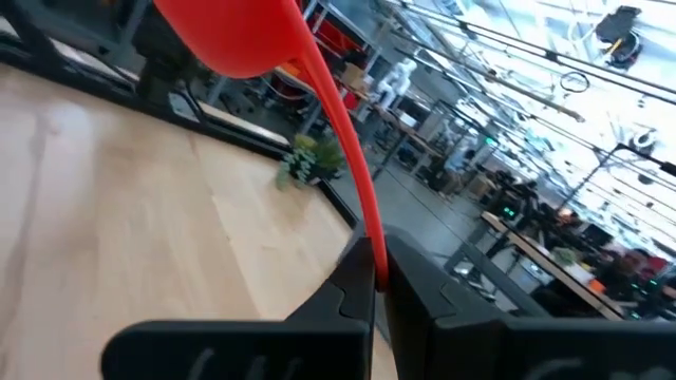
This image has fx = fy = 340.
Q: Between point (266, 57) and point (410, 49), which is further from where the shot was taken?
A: Point (410, 49).
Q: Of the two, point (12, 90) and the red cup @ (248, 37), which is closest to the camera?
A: The red cup @ (248, 37).
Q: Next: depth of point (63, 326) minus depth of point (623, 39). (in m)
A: Approx. -3.11 m.
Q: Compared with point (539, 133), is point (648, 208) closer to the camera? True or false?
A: True.
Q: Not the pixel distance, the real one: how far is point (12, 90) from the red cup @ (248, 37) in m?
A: Approx. 0.51 m.
